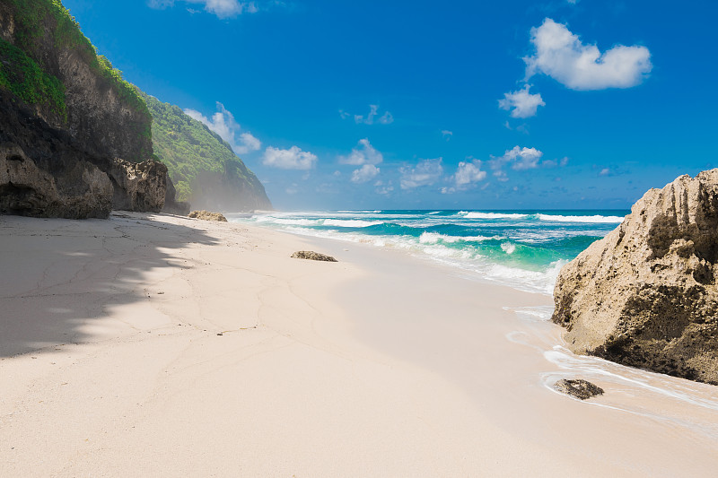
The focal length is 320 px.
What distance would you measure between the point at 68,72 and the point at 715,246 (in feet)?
106

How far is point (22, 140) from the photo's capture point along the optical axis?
26.6 ft

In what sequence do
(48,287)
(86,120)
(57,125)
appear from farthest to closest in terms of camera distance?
(86,120) > (57,125) > (48,287)

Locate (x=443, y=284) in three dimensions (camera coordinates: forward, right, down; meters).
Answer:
(7.71, 2.02, 1.09)

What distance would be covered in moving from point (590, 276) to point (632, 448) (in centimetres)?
342

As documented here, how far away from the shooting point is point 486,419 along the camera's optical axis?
2430 millimetres

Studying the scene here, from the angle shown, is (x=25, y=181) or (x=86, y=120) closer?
(x=25, y=181)

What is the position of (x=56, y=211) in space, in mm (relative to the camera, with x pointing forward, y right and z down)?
(8664, -8069, -743)

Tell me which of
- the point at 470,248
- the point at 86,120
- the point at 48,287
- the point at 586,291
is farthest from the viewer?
the point at 86,120

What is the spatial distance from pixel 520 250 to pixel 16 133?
15.8 m

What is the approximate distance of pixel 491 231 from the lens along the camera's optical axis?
89.3 ft

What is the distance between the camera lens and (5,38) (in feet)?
55.8

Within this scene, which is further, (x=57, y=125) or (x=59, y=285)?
(x=57, y=125)

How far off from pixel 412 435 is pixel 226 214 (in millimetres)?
60247

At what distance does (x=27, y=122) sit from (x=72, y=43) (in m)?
20.0

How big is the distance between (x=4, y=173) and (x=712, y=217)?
1301cm

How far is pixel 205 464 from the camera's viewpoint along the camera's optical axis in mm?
1598

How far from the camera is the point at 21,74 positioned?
16016mm

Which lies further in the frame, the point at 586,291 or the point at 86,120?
the point at 86,120

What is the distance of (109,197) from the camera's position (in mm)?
10289

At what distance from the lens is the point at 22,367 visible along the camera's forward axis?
2104mm

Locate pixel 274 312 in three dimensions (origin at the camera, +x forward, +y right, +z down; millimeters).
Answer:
(4301, -1125, 976)

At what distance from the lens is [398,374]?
3.00 meters
